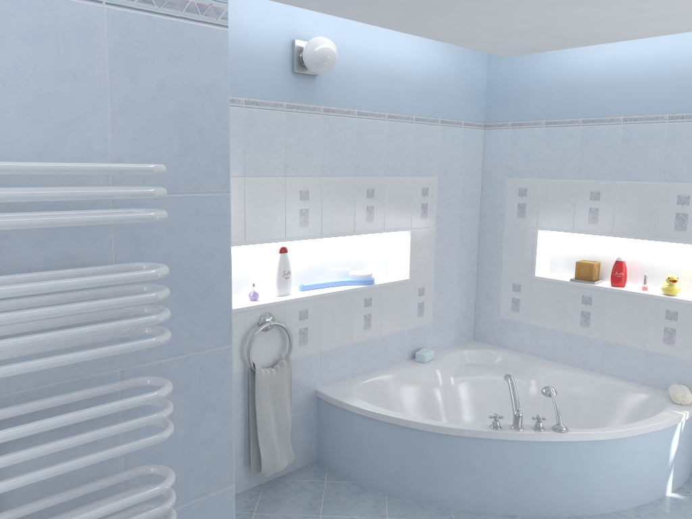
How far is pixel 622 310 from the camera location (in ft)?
12.1

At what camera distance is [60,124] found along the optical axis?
103cm

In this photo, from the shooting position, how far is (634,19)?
2.69 metres

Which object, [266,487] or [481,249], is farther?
[481,249]

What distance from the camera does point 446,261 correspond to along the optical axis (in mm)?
4165

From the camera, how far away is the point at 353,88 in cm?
339

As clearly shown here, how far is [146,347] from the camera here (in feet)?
3.40

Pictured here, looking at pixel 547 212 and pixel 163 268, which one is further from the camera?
pixel 547 212

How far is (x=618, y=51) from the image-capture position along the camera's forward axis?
11.6ft

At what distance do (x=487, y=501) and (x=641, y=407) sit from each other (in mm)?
1188

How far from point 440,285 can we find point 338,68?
1.66 m

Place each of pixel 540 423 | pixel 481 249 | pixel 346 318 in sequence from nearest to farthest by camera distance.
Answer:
pixel 540 423, pixel 346 318, pixel 481 249

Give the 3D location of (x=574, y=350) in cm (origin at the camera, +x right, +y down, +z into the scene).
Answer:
(150, 60, 393)

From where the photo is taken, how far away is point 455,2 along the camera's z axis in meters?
2.46

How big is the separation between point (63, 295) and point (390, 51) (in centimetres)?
294

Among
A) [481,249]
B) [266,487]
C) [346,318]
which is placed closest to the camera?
[266,487]

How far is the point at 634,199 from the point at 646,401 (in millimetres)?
1190

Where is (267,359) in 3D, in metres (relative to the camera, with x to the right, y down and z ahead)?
(-0.42, 0.54, 3.20)

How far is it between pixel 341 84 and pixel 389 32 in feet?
1.64

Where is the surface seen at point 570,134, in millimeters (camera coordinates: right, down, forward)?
(1426, -793, 3814)

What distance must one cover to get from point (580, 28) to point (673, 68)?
84 cm

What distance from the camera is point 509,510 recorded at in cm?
302

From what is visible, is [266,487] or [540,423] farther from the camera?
[266,487]
